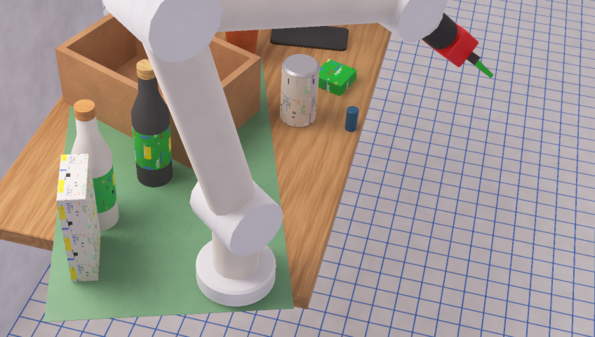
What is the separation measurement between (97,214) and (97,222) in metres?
0.014

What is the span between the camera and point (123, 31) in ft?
5.596

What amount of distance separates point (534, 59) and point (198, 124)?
2.371 metres

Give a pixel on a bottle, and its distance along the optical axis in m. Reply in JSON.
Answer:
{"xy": [151, 130], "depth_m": 1.430}

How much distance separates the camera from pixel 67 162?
1296 mm

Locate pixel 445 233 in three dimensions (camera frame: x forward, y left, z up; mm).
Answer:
(2581, -423, -185)

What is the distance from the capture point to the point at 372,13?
1186mm

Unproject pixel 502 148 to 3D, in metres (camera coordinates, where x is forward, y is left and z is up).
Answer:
(2.863, -0.649, 0.063)

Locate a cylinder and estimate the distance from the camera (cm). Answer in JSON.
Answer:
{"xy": [351, 119], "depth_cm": 162.2}

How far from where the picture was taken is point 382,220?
2.605 metres

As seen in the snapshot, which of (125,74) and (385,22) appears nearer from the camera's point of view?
(385,22)

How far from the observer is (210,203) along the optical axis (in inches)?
48.29

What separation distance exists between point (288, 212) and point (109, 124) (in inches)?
14.95

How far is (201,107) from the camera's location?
106.2 centimetres

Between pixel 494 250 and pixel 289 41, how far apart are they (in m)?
1.035

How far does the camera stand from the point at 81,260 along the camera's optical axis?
132.8 centimetres

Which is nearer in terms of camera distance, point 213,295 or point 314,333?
point 213,295

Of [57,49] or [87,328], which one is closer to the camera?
[57,49]

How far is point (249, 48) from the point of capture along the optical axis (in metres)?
1.761
